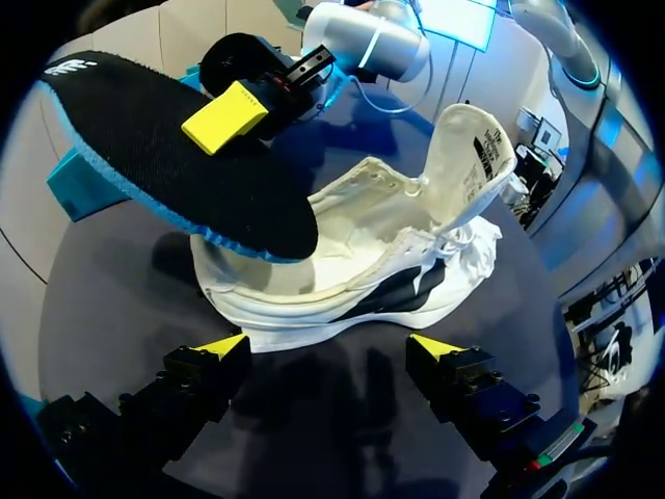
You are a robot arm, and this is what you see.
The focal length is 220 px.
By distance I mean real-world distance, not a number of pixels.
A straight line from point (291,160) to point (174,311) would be 10.7 in long.
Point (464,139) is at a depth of 4.0 in.
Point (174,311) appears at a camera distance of 7.0 in.
